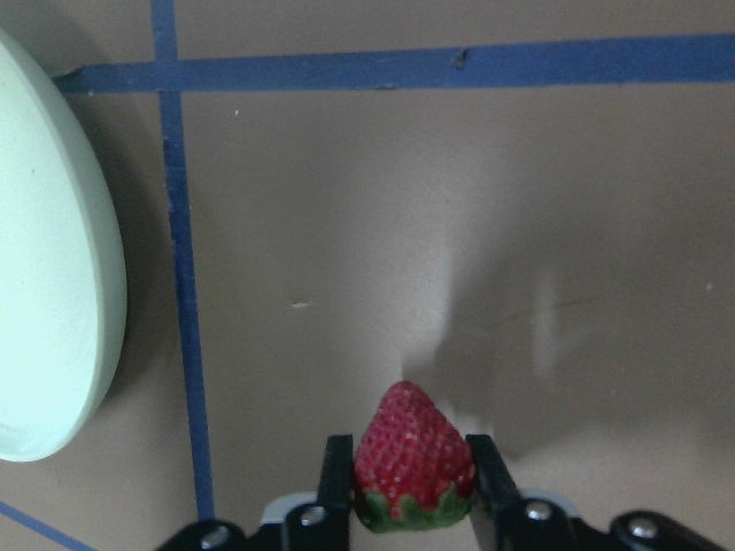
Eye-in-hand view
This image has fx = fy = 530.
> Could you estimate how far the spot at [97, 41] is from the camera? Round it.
From where the picture was taken, the spot at [97, 41] is about 19 centimeters away.
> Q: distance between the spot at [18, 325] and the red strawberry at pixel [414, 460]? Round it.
The direct distance between the spot at [18, 325] and the red strawberry at pixel [414, 460] works out to 20 centimeters.
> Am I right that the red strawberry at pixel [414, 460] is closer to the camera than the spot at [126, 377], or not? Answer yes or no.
yes
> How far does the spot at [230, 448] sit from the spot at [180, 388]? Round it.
Measured in 3D, the distance from the spot at [180, 388] to the spot at [230, 448] is 3 centimeters.
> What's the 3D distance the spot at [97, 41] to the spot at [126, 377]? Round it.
The vector from the spot at [97, 41] to the spot at [126, 377] has a length of 13 centimeters.
